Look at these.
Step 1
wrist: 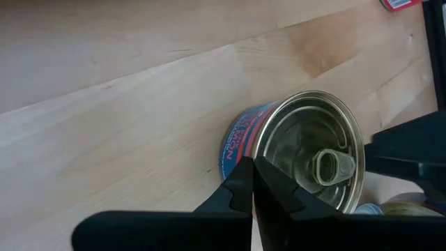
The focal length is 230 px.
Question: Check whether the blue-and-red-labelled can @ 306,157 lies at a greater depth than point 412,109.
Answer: No

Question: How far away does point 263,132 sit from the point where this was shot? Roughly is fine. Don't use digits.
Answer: Eleven centimetres

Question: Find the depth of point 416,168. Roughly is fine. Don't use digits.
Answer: Sixteen centimetres

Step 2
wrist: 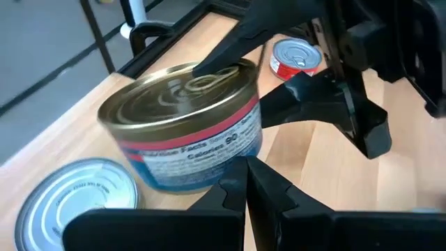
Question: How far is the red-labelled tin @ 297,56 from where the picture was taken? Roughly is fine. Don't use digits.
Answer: Thirty-eight centimetres

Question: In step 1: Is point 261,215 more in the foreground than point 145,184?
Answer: Yes

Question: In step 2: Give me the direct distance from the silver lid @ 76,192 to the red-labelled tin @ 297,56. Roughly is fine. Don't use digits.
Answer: Thirty-five centimetres

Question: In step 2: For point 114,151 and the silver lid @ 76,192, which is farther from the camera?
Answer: Point 114,151

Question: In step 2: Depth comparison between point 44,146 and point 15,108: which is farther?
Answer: Point 15,108

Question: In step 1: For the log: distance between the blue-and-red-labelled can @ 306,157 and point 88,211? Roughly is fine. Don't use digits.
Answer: Eleven centimetres

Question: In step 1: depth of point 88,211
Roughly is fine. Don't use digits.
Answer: Ten centimetres

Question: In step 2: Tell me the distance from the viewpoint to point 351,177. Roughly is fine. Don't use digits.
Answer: Twenty-eight centimetres

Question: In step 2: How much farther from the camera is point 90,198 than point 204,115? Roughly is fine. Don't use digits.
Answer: Nine centimetres

